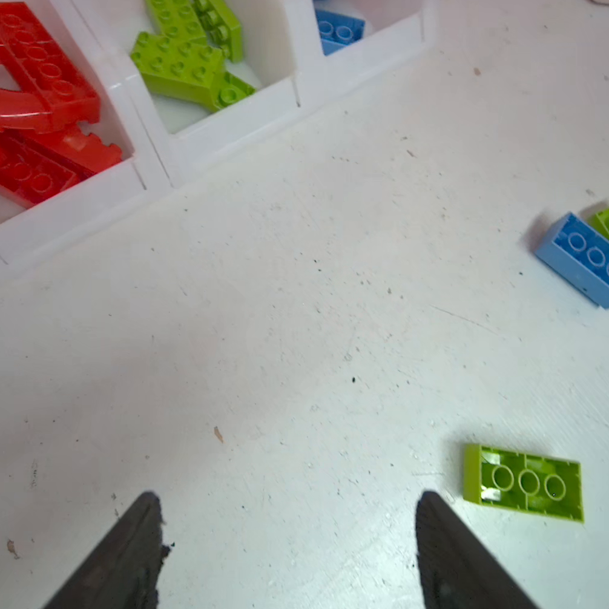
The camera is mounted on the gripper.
Input: Reading the picture downward from its upper edge, which comes last, the lone green brick near (522, 483) or the loose blue brick near (588, 261)?
Output: The lone green brick
Input: Assuming grippers parked at each side edge of the image and the closer one picks things up, will the right gripper pick up the loose blue brick near (588, 261)?
Output: Yes
